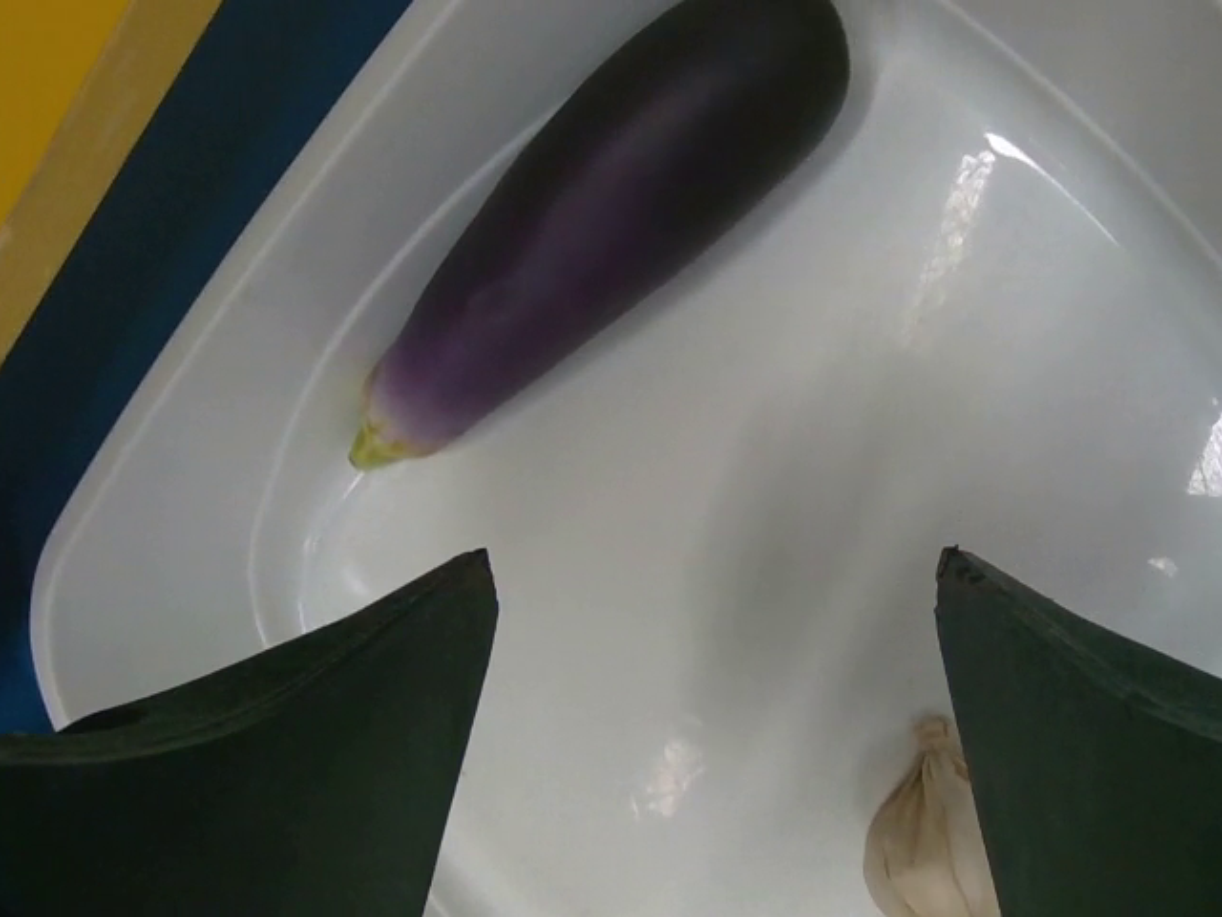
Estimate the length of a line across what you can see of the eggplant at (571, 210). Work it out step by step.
True size ≈ 4.8 cm
Edge pixels: (520, 155), (649, 293)
Apparent size = √((649 − 520)² + (293 − 155)²) = 189 px
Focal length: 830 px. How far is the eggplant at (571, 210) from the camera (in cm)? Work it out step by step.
Distance = focal length × true size ÷ apparent size = 830 × 4.8 ÷ 189 = 21.1 cm
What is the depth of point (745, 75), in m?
0.194
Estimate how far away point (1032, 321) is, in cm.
21.7
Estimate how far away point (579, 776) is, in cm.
28.7
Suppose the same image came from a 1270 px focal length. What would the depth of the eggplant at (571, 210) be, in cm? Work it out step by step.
Distance = focal length × true size ÷ apparent size = 1270 × 4.8 ÷ 189 = 32.3 cm
